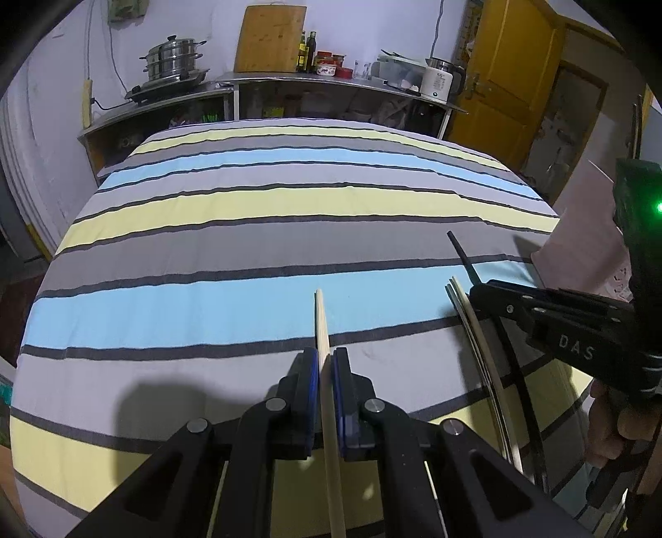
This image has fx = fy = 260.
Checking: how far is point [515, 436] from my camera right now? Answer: 10.3 cm
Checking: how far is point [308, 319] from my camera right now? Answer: 14.0 cm
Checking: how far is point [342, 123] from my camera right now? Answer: 37.5 cm
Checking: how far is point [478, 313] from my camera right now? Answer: 15.8 cm
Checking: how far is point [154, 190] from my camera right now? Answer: 20.0 cm
